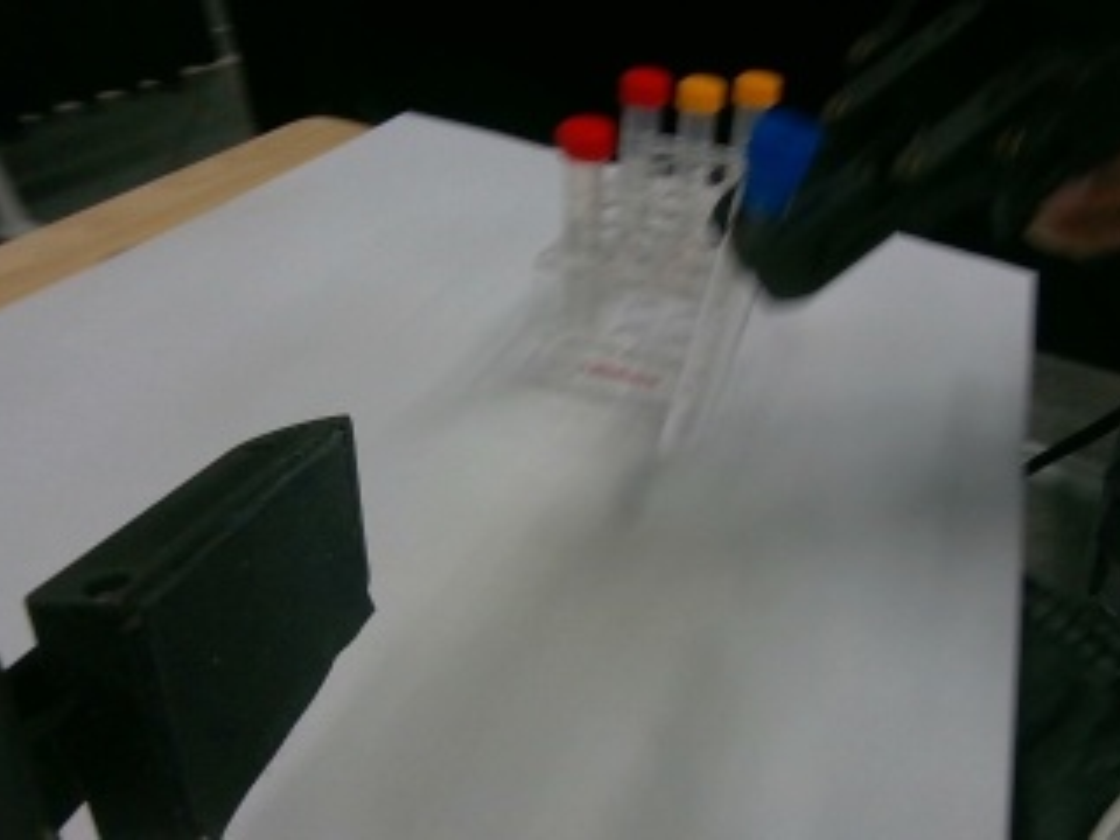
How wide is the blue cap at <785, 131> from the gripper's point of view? 1.5 centimeters
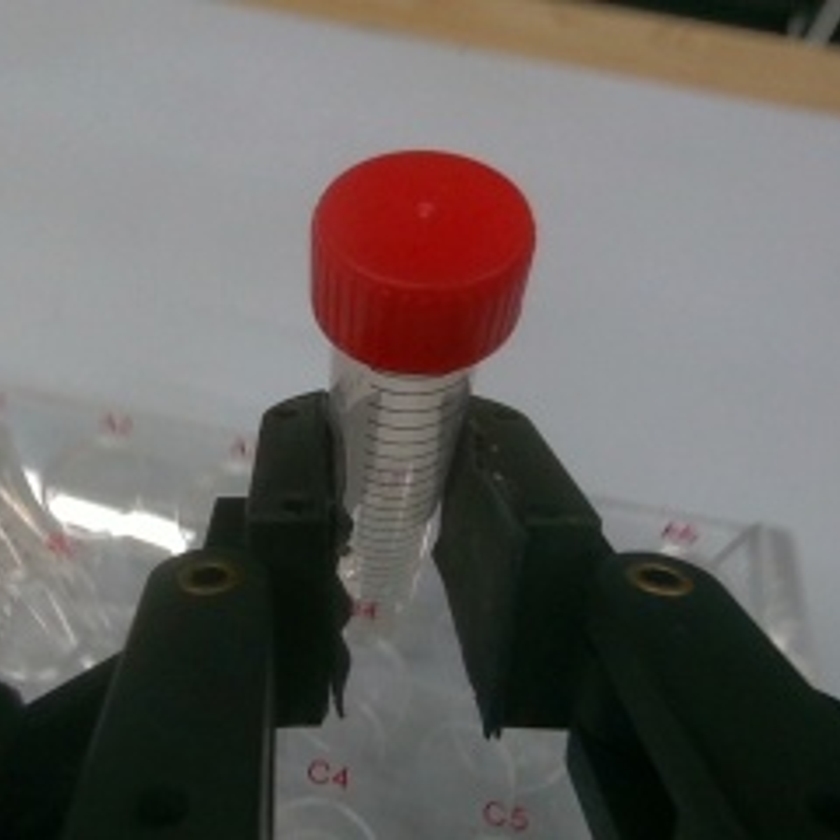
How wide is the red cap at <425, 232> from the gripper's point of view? 1.6 centimeters
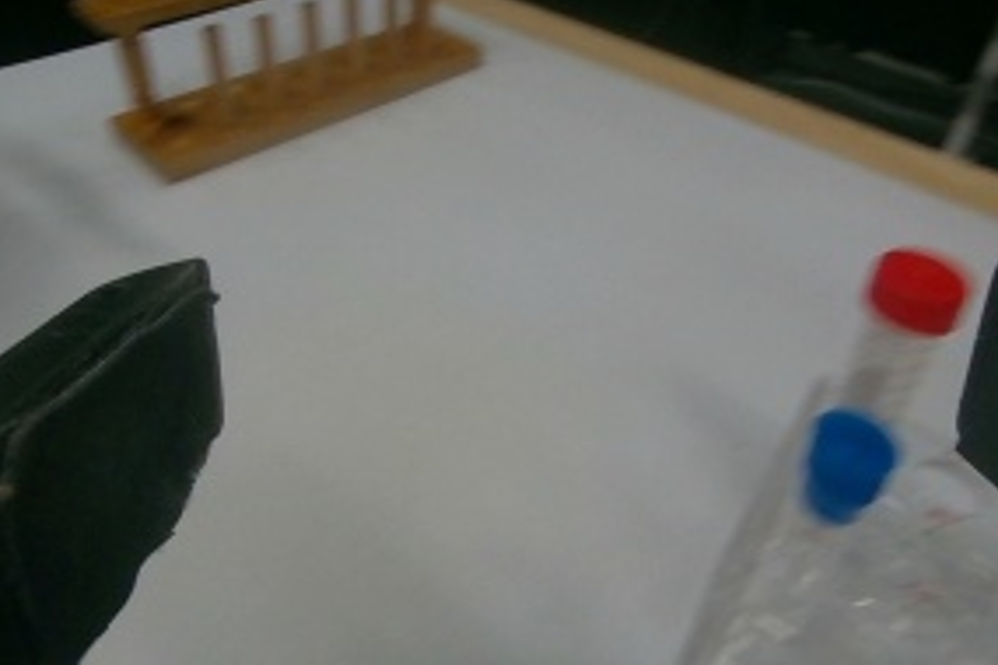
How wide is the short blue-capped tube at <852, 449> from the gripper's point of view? 1.5 centimeters
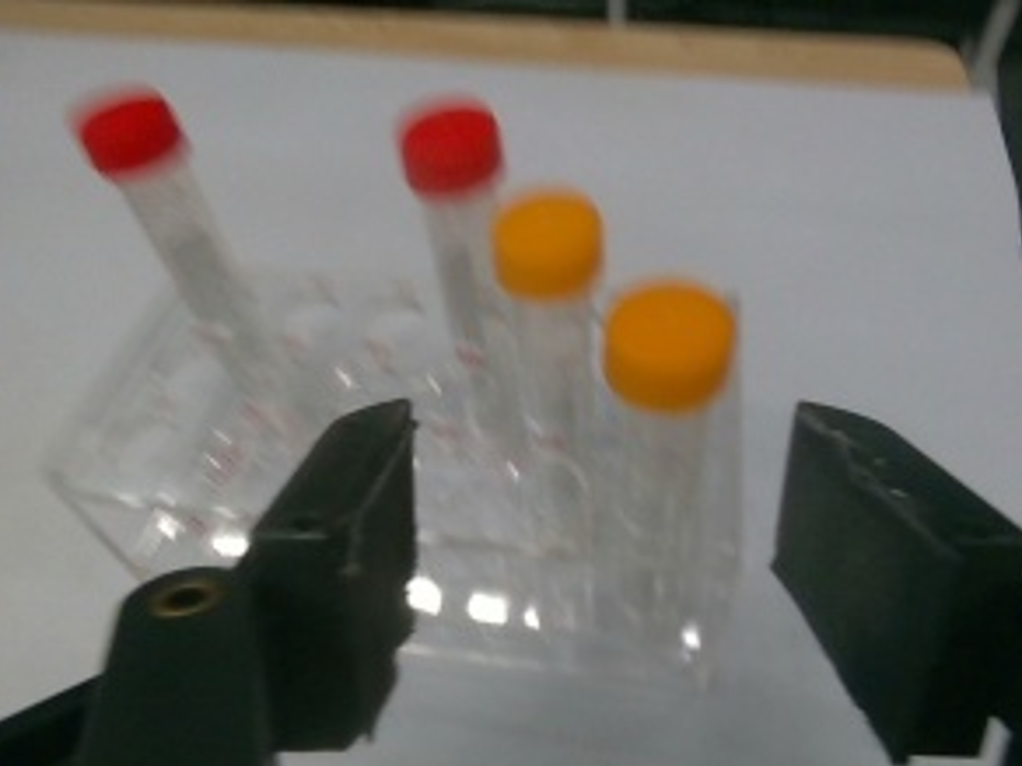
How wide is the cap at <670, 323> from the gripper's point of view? 2.0 centimeters
